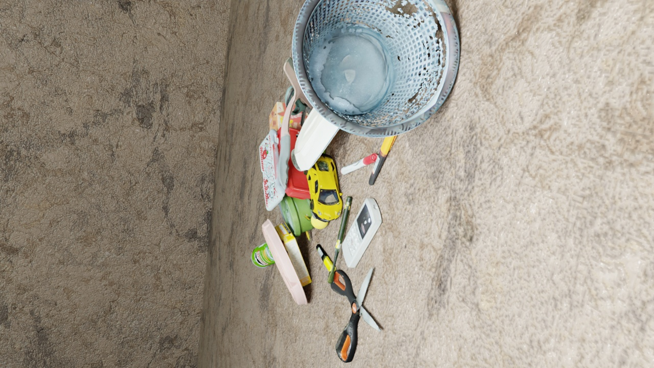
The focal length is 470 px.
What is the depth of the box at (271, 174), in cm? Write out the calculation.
Edges: (271, 129), (283, 198)
True size ≈ 16.5 cm
Apparent size = sqrt((283 - 271)^2 + (198 - 129)^2) = 70 px
Depth = focal length * true size / apparent size = 470 * 16.5 / 70 = 110.8 cm
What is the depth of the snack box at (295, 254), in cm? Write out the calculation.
Edges: (281, 223), (309, 284)
True size ≈ 16.3 cm
Apparent size = sqrt((309 - 281)^2 + (284 - 223)^2) = 67 px
Depth = focal length * true size / apparent size = 470 * 16.3 / 67 = 114.3 cm
